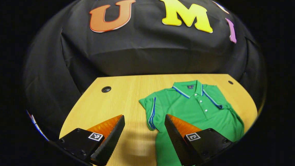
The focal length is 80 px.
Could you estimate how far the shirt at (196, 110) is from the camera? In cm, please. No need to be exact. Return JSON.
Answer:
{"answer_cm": 23}
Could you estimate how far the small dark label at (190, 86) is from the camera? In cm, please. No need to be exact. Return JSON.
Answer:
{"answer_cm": 37}
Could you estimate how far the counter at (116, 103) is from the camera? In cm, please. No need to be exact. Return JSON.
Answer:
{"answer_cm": 30}
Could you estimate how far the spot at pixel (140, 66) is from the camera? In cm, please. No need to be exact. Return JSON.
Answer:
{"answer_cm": 46}
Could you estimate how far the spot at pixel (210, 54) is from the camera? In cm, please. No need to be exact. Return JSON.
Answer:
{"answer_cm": 39}
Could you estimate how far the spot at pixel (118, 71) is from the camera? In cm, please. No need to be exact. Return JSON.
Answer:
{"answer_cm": 47}
